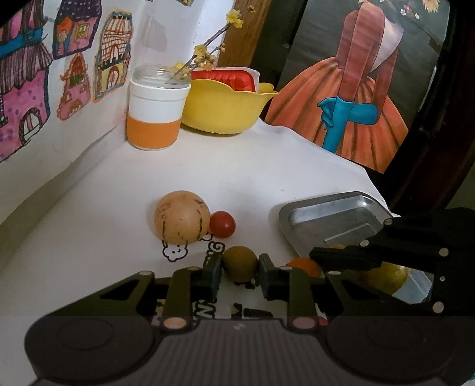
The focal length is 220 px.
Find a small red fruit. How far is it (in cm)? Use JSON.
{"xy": [223, 224], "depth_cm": 19.0}
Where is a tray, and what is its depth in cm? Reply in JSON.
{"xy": [332, 218], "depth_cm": 27.3}
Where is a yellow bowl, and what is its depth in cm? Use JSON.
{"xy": [223, 110], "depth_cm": 31.7}
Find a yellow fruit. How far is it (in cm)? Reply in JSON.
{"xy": [383, 276], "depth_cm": 16.5}
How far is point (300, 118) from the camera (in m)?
0.722
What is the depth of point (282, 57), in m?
0.588
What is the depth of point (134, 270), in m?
0.148
